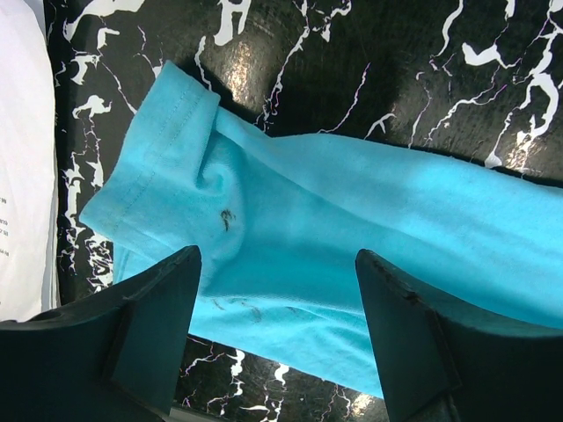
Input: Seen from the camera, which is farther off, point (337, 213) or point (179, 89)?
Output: Measured from the camera, the farther of point (337, 213) and point (179, 89) is point (337, 213).
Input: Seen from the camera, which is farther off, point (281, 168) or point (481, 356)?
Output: Measured from the camera, the farther of point (281, 168) and point (481, 356) is point (281, 168).
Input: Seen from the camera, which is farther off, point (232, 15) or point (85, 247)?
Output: Measured from the camera, the farther of point (232, 15) and point (85, 247) is point (85, 247).
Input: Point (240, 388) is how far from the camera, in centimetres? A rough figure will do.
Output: Point (240, 388) appears at a camera distance of 27cm.
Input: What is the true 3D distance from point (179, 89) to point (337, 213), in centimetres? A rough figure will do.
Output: The 3D distance between point (179, 89) and point (337, 213) comes to 10cm.
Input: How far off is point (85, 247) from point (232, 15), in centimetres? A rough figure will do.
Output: Point (85, 247) lies at a distance from point (232, 15) of about 17cm.
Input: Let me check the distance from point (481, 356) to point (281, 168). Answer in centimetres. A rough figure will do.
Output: Measured in 3D, the distance from point (481, 356) to point (281, 168) is 12cm.
